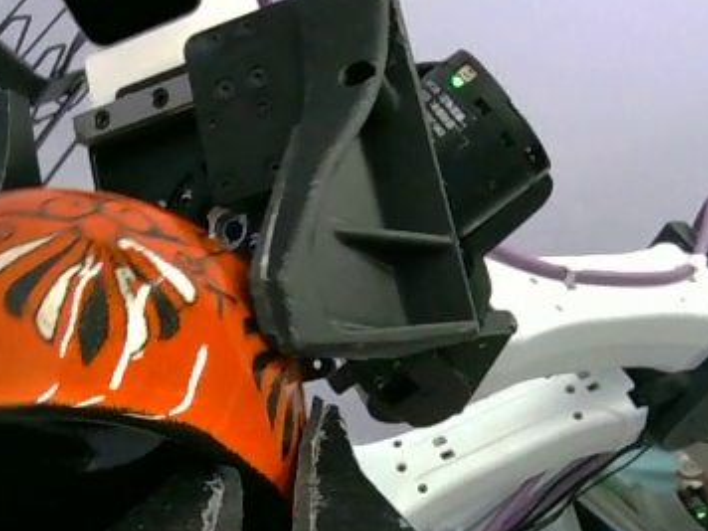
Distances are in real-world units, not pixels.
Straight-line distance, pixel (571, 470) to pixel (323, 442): 0.43 m.
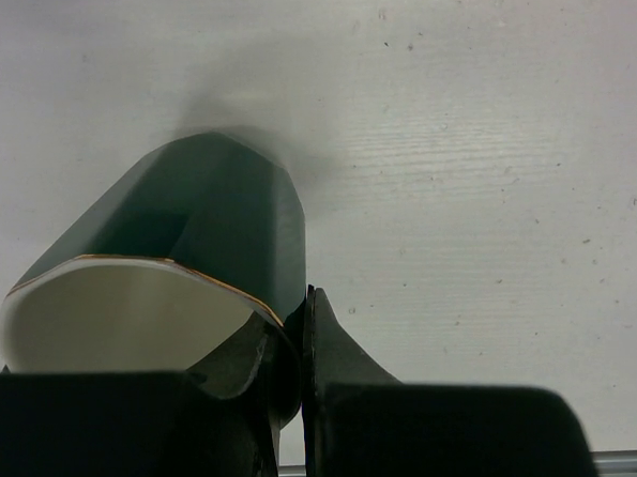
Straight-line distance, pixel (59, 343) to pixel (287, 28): 0.15 m.
